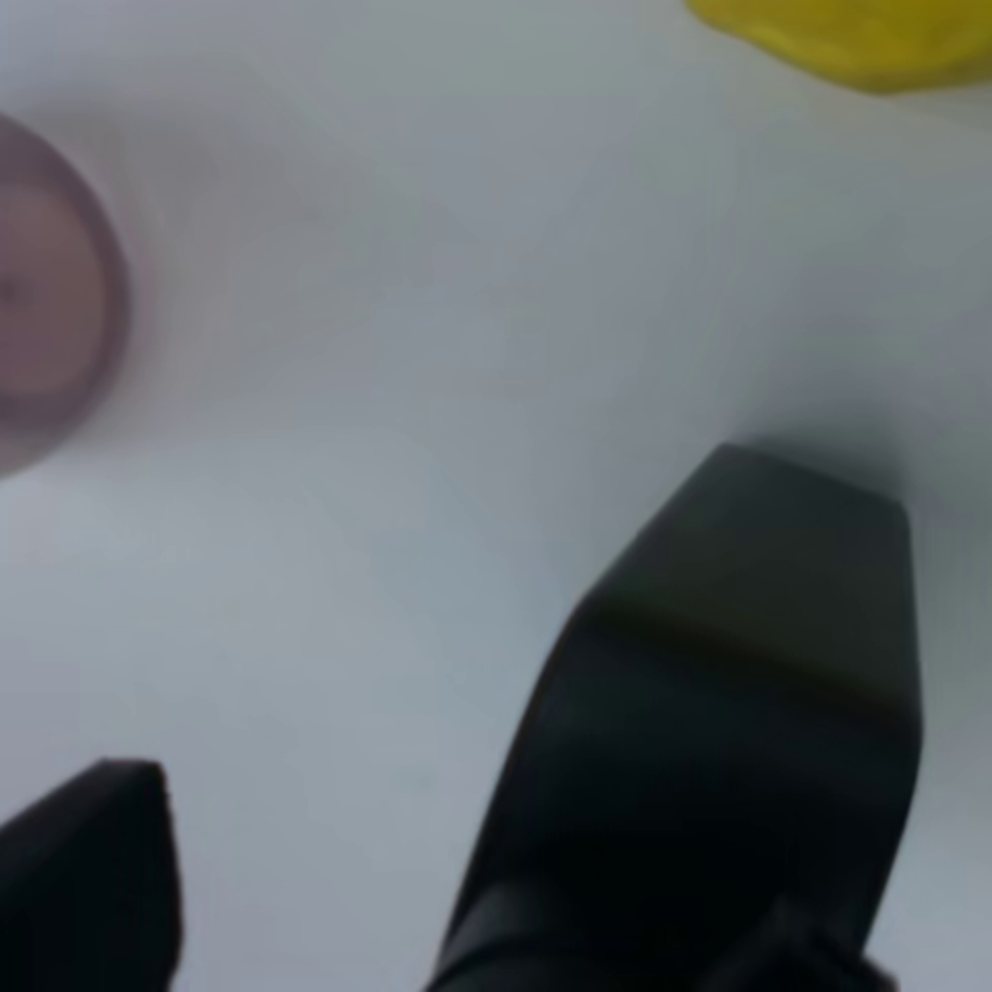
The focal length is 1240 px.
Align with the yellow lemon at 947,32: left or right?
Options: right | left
right

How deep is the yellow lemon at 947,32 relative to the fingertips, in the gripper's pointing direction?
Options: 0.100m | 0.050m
0.050m

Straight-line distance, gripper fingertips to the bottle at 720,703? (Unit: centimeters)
1.7cm

